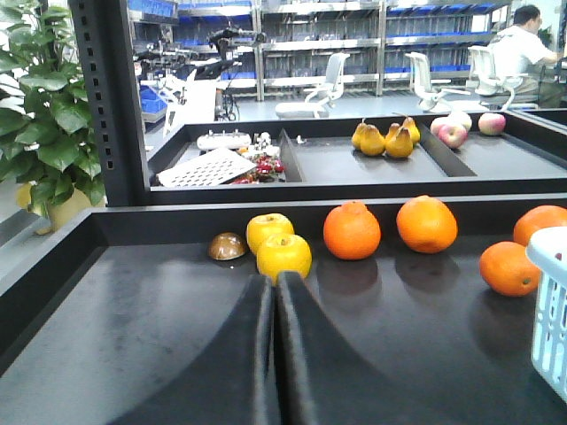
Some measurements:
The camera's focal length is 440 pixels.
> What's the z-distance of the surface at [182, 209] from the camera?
32.4 in or so.
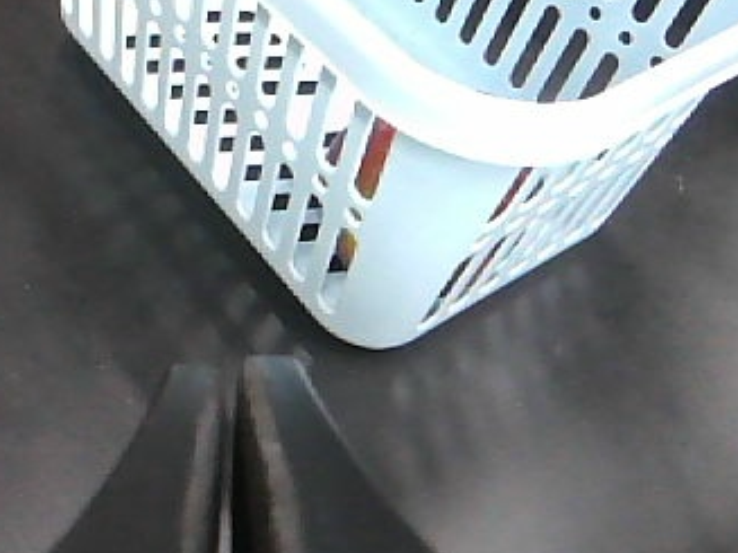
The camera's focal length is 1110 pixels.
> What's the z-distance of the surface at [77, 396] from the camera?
15.9 in or so.
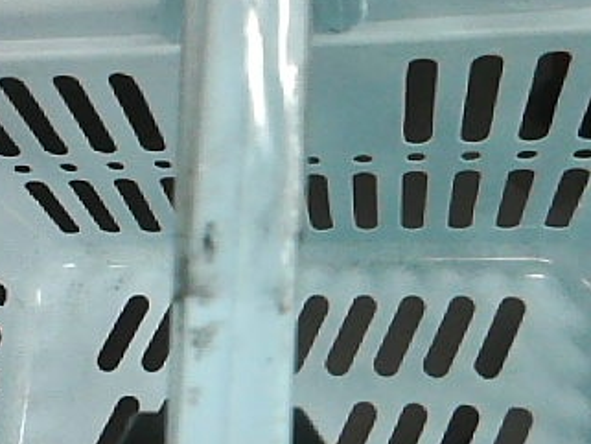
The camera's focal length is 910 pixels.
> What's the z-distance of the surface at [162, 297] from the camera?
13.3 in or so.
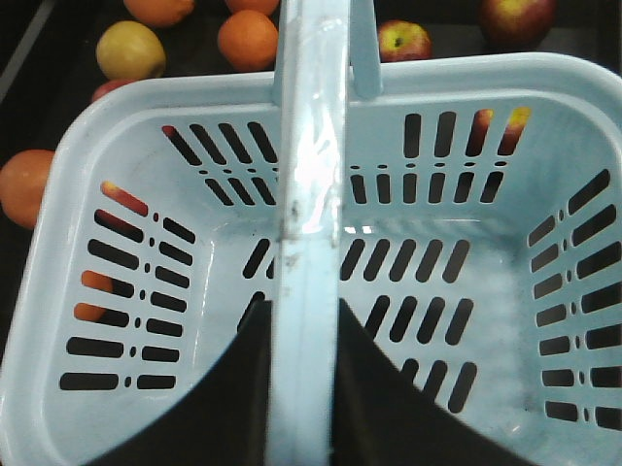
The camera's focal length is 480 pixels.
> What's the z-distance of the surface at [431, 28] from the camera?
22.8 in or so.
